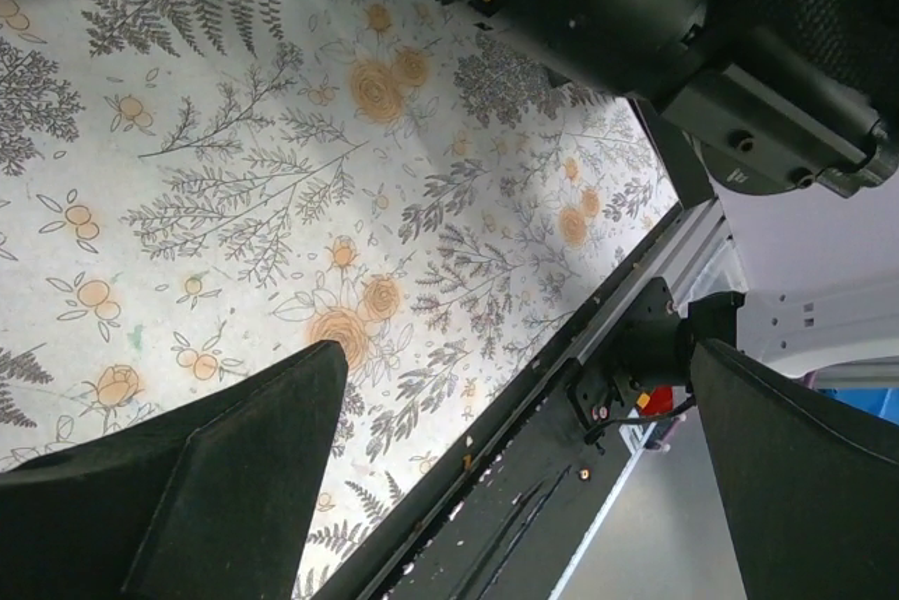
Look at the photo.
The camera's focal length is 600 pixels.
is the gripper right of the floral cloth at (262, 167)
(yes/no)
Answer: Yes.
Does the TCP fall short of the floral cloth at (262, 167) after 5 inches along its heading? (yes/no)
Answer: Yes.
